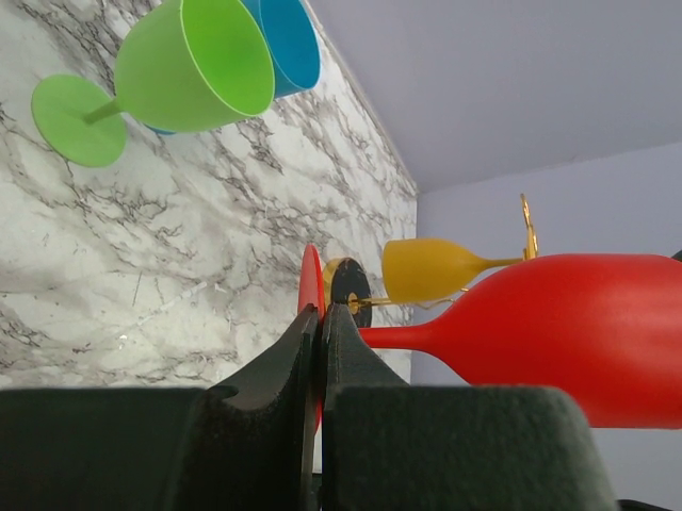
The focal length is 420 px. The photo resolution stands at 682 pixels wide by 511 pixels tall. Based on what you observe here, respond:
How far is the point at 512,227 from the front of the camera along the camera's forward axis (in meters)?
1.038

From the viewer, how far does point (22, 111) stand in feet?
0.991

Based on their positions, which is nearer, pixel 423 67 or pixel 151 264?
pixel 151 264

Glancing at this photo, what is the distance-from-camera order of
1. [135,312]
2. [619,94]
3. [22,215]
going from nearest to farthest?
1. [22,215]
2. [135,312]
3. [619,94]

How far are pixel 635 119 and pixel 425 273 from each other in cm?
74.0

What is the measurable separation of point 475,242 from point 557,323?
94.1cm

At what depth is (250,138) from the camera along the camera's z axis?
53.6 cm

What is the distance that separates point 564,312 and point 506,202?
98.5 centimetres

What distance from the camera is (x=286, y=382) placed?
7.9cm

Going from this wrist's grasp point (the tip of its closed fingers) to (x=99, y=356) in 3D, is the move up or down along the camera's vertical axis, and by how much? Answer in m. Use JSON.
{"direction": "down", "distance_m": 0.058}

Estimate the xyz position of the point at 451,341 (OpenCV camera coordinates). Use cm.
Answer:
(4.3, 3.3, 17.0)

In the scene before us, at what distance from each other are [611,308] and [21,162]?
0.374 metres

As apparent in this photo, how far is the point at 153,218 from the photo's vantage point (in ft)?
1.284

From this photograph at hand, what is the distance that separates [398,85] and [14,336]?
811 millimetres

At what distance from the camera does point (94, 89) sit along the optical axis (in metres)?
0.350

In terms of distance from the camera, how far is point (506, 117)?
3.040 feet

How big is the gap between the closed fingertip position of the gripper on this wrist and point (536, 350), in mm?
83

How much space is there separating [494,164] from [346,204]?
0.518m

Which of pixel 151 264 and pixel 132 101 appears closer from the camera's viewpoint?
pixel 132 101

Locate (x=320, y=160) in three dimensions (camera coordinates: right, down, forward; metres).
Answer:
(-0.041, -0.167, 0.693)

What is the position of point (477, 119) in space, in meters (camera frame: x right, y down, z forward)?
(0.301, -0.321, 0.942)

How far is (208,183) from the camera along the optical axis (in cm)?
45.9

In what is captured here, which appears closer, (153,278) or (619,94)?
(153,278)

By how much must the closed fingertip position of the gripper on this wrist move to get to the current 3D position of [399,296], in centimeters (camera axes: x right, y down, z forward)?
(7.3, 2.5, 36.2)

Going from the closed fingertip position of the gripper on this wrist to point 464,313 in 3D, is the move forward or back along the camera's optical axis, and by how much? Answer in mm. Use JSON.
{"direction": "forward", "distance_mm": 23}

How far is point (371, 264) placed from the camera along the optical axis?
82.9 cm

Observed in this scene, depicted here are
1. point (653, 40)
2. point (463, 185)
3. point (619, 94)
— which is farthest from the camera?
point (463, 185)
